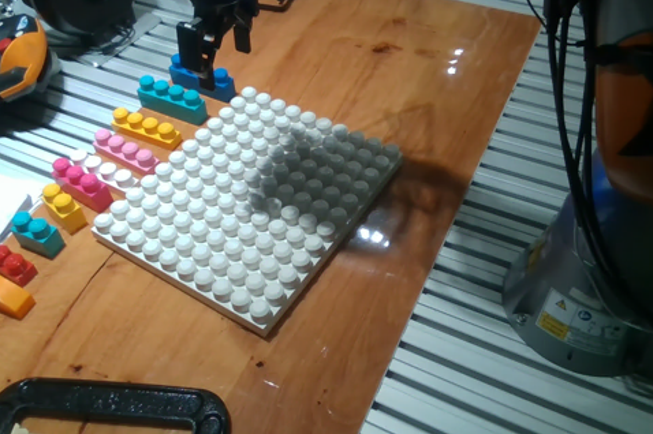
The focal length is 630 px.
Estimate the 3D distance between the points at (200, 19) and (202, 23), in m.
0.006
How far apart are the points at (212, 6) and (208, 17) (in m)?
0.016
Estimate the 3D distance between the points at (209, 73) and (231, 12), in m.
0.078
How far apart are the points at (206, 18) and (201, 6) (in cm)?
1.5
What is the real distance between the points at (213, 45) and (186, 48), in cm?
3.7
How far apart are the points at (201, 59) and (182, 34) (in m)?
0.036
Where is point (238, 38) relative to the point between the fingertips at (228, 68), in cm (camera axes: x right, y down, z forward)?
1.1, -4.4, 1.4
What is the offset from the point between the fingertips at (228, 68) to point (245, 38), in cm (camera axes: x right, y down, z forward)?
2.1, -4.2, 0.8
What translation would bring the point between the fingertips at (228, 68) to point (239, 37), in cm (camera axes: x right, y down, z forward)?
1.3, -4.5, 1.1
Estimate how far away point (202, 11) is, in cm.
73.3
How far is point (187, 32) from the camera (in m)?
0.724
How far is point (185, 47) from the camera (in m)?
0.739
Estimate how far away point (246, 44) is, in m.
0.852
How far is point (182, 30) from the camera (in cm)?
72.6
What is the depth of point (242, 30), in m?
0.838
